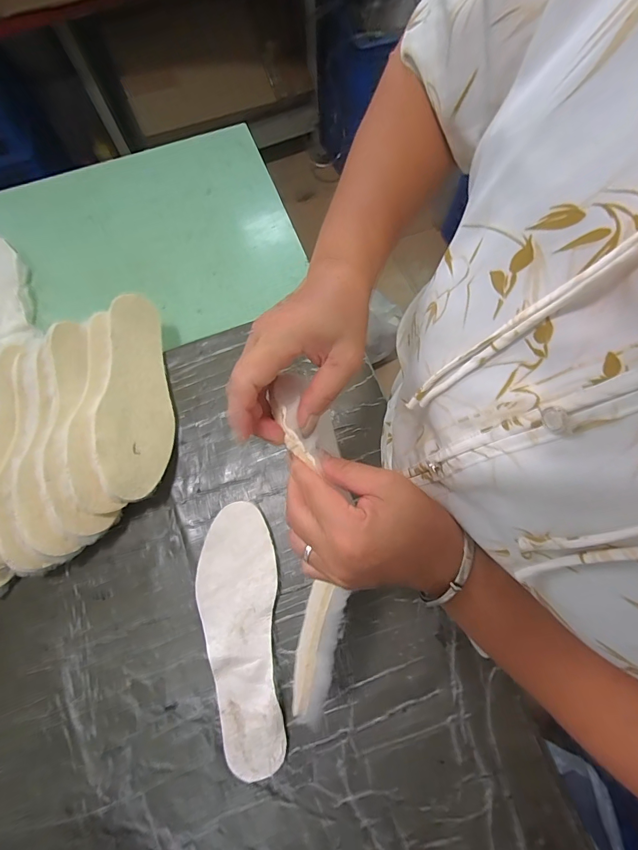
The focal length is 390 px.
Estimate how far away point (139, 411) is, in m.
0.508
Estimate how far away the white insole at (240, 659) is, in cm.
46.0
